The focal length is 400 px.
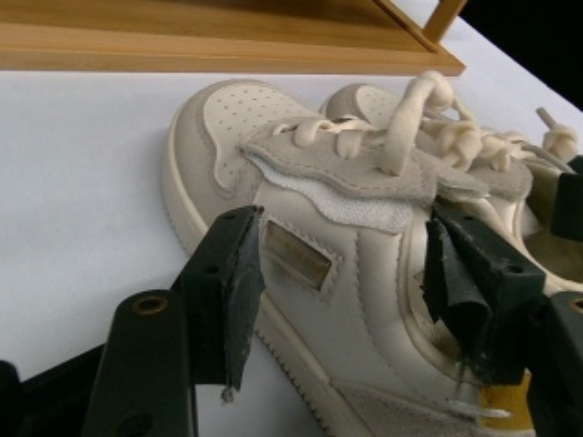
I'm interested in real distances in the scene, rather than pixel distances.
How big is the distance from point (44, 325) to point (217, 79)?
0.15 meters

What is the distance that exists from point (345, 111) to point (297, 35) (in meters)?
0.13

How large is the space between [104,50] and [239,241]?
15.4 cm

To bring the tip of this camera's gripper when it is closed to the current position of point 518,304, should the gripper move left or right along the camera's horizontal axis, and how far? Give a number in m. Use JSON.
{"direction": "right", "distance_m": 0.024}

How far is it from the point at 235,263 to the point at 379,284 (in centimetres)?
3.2

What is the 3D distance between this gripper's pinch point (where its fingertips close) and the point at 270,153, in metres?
0.04

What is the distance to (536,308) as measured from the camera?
0.222ft

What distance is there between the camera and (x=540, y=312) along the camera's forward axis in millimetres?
68

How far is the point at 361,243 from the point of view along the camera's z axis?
0.327 feet

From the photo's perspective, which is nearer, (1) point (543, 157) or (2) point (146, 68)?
(1) point (543, 157)

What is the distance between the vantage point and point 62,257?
12.8cm

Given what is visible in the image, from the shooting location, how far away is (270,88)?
0.17 m

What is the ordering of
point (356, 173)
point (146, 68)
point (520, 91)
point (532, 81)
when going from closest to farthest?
1. point (356, 173)
2. point (146, 68)
3. point (520, 91)
4. point (532, 81)

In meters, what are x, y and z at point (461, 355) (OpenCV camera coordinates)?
(0.033, 0.027, 0.076)

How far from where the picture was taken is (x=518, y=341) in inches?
2.73

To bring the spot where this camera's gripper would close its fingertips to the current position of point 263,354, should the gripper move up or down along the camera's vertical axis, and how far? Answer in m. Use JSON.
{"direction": "down", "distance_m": 0.037}

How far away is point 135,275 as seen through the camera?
133mm

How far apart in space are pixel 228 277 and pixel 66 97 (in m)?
0.14

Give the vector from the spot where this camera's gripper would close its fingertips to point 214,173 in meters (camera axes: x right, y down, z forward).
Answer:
(-0.040, -0.022, 0.015)

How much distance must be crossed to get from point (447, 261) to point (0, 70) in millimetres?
191

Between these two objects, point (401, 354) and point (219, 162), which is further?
point (219, 162)

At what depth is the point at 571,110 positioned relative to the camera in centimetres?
41.5

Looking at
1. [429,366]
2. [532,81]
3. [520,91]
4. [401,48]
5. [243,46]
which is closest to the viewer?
[429,366]

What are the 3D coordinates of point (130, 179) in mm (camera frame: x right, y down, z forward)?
(-63, -15, 157)

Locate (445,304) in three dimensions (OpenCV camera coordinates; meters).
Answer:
(0.030, 0.017, 0.076)

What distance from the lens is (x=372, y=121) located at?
0.18 meters

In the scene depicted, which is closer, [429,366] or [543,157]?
[429,366]
